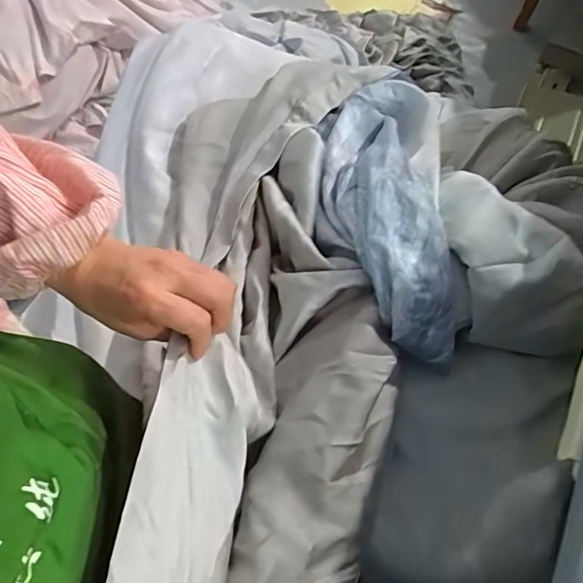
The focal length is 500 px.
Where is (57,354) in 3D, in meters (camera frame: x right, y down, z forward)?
(-0.173, 0.047, 0.374)

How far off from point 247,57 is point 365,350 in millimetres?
551

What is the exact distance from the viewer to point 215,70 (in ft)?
2.413

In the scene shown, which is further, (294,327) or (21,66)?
(21,66)

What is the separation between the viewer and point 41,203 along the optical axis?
0.334 m

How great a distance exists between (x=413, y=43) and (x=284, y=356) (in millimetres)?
1292

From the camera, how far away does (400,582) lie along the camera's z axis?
0.390m

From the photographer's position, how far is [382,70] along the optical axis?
0.607 meters

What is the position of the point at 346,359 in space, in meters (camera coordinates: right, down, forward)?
(0.043, 0.053, 0.395)

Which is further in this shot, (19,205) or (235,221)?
(235,221)

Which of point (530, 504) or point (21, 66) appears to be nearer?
point (530, 504)

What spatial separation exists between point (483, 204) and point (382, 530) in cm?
26.8

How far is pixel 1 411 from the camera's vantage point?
29.6 cm

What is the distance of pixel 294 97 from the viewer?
1.826 feet

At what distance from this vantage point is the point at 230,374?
364mm

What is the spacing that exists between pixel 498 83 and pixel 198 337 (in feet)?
5.348

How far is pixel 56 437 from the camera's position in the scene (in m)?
0.306

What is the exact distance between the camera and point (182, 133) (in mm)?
639

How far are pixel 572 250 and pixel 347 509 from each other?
0.275 m

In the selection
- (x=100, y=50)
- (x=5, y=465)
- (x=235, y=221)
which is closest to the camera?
(x=5, y=465)

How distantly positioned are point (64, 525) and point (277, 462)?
0.148 meters

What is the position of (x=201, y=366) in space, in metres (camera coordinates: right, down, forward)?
(-0.064, 0.053, 0.355)

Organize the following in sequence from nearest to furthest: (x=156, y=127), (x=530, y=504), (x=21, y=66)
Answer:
(x=530, y=504)
(x=156, y=127)
(x=21, y=66)
